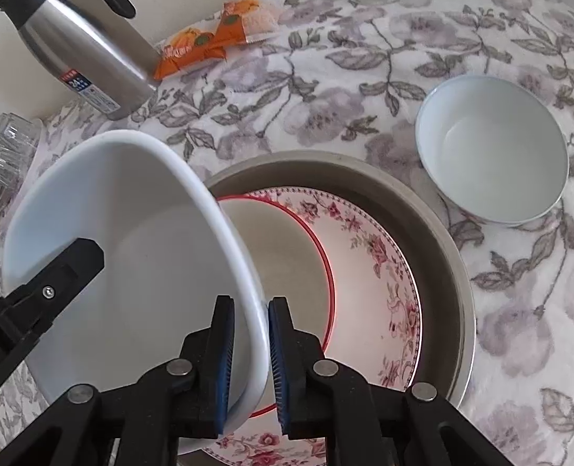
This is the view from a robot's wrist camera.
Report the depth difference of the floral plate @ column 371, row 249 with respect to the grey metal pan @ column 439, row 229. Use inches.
1.0 inches.
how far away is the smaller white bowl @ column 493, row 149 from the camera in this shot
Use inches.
7.8 inches.
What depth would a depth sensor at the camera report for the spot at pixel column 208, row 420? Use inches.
2.4 inches.
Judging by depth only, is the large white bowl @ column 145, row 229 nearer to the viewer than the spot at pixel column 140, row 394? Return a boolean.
False
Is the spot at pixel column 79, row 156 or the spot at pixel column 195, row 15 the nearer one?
The spot at pixel column 79, row 156.
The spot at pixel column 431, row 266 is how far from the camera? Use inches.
6.5 inches.
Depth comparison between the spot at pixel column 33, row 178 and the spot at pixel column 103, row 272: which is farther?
The spot at pixel column 33, row 178.
